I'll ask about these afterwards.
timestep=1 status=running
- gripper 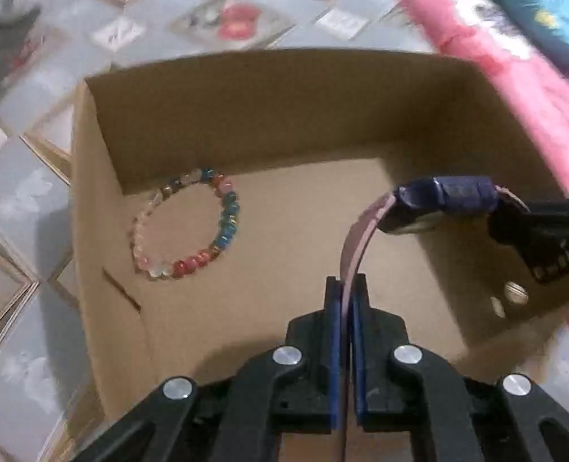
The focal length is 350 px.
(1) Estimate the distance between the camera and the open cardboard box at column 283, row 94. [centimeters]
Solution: 21.9
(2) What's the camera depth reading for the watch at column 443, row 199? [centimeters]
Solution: 12.2
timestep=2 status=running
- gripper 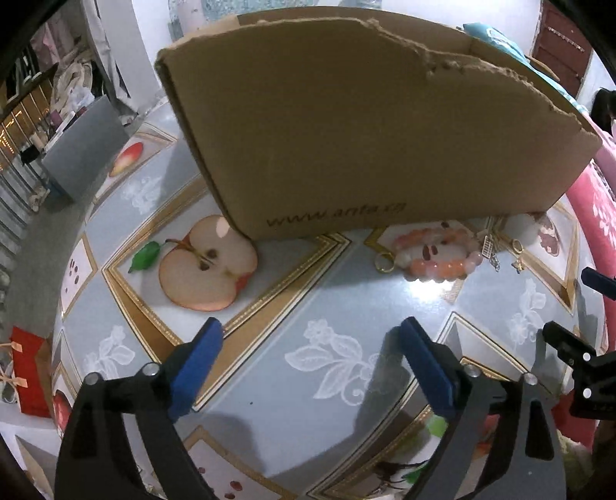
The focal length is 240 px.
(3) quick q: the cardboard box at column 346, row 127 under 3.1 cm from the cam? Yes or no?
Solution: no
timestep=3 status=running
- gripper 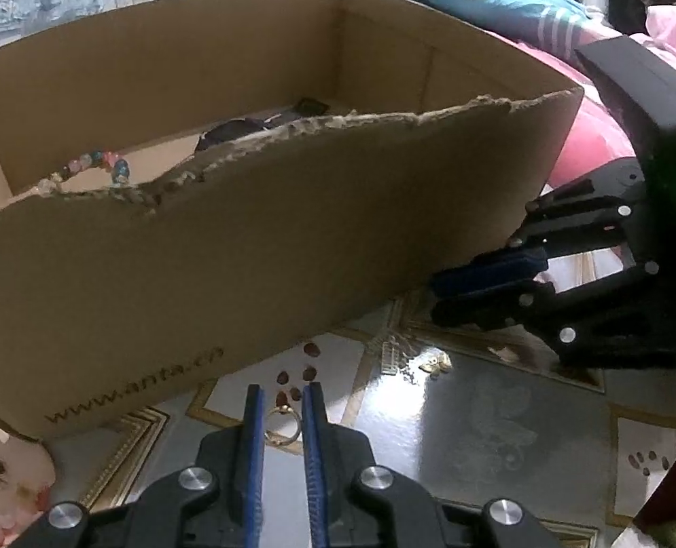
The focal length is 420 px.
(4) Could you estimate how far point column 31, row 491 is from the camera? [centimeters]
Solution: 11.6
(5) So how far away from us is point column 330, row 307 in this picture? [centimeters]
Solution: 17.2
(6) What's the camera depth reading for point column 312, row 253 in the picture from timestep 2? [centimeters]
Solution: 13.3
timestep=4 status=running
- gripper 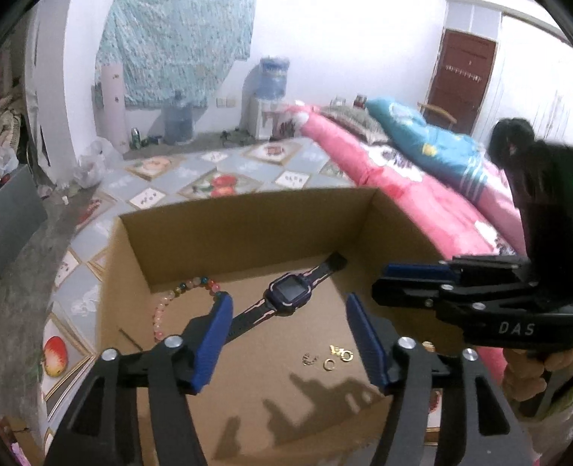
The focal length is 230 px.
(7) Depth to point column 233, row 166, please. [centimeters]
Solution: 47.3
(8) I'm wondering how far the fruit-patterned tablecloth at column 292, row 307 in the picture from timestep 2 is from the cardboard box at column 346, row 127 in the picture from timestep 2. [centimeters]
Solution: 8.8
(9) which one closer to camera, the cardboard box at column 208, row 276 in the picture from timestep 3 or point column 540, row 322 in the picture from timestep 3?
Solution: cardboard box at column 208, row 276 in the picture from timestep 3
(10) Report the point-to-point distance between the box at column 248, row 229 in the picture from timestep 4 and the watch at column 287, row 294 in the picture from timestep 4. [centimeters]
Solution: 8.2
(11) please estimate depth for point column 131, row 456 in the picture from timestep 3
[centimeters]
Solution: 13.7
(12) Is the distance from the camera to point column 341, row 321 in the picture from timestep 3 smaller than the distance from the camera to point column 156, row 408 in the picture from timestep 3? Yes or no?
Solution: no
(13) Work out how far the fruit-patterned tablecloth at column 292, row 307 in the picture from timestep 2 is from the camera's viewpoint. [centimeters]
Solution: 12.0
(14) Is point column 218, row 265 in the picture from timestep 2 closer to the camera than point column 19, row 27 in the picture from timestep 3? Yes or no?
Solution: yes
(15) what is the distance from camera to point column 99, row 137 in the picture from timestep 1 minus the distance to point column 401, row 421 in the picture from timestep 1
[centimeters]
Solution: 12.0
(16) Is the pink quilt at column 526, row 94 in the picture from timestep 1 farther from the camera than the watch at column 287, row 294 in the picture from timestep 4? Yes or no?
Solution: yes
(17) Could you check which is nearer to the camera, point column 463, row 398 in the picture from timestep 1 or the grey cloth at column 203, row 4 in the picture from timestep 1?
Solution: point column 463, row 398 in the picture from timestep 1
